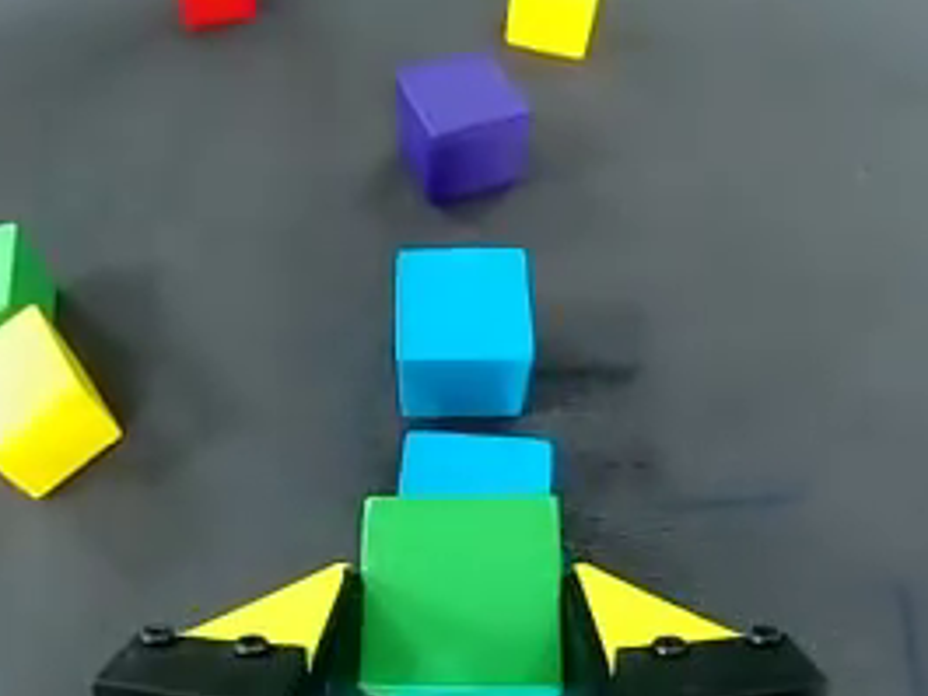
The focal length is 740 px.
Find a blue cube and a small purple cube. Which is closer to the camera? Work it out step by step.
Blue cube: at (460, 299), depth ≈ 16.6 cm
Small purple cube: at (460, 113), depth ≈ 20.1 cm
Depths: 16.6 < 20.1
Answer: blue cube
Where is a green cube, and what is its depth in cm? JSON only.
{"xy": [460, 575], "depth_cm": 10.8}
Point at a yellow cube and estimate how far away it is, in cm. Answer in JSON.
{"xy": [33, 410], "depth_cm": 14.3}
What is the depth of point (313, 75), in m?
0.25
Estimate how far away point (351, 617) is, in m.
0.10
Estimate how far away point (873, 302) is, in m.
0.21
